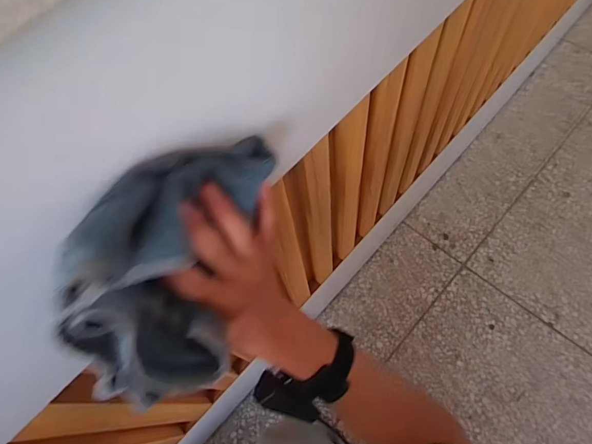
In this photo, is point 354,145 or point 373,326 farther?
point 373,326

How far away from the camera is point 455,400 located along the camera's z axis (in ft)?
2.844

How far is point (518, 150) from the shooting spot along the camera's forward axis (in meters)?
1.142

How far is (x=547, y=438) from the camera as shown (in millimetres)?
830

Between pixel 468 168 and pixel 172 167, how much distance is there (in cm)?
107.3

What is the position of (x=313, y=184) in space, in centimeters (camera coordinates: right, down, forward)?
(1.9, -4.2, 43.4)

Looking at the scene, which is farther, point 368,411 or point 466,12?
point 466,12

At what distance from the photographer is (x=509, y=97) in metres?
1.210

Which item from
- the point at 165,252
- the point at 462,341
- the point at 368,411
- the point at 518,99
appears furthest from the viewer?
the point at 518,99

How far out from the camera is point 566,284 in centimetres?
97.6

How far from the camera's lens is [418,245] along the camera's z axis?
3.379 ft

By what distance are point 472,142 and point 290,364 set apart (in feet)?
3.350

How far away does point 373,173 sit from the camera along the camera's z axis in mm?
600

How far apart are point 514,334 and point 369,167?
63.3 cm

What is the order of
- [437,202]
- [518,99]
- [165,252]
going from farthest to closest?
1. [518,99]
2. [437,202]
3. [165,252]

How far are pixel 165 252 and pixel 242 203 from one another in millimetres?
84

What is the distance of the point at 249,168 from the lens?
260 mm

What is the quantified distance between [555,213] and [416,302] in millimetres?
458

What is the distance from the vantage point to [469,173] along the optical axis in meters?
1.120

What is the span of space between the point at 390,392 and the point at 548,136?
3.468ft

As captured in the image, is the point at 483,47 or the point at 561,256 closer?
the point at 483,47

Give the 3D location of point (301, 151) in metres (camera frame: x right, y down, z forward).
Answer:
(0.005, -0.064, 0.357)

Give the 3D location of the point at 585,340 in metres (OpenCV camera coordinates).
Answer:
(0.656, 0.269, 0.904)
